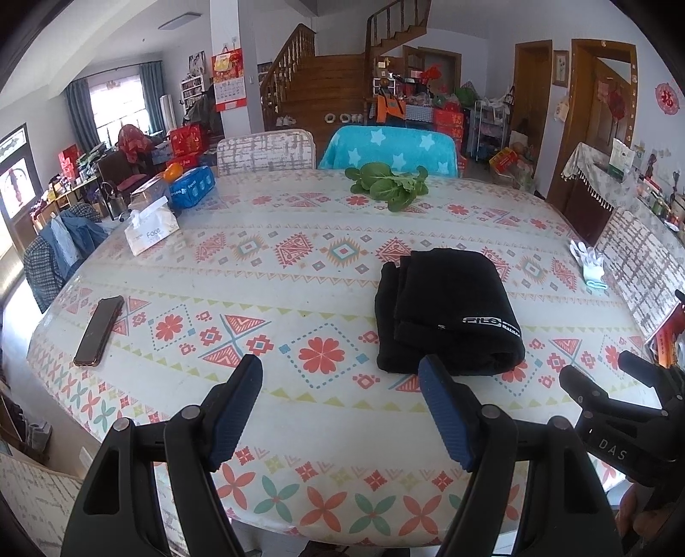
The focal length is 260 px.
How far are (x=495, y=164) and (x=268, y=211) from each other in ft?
10.827

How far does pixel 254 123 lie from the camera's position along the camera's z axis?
7.420ft

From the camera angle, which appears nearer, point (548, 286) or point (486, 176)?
point (548, 286)

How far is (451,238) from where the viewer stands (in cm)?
48.0

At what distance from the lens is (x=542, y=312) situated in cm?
33.4

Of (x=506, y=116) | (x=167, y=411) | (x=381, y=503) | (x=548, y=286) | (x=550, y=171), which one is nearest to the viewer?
(x=381, y=503)

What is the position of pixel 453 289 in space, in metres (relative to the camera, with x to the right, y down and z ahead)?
(0.133, 0.002, 0.292)

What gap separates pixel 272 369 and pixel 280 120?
349.4 cm

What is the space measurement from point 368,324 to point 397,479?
19.6cm

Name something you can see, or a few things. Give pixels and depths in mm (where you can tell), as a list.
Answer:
- phone (99, 330)
- pants (448, 311): 272 mm
- table (274, 274): 419 mm
- tissue box (151, 229): 493 mm

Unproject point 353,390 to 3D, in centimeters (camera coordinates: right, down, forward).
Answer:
(1.4, 11.3, 27.4)

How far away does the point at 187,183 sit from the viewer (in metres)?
0.607

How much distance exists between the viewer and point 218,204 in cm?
64.3

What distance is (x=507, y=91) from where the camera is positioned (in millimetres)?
2438

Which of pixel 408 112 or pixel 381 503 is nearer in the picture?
pixel 381 503

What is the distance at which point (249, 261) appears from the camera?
446mm

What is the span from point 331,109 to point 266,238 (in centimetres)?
330.4

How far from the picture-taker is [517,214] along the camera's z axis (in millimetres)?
566
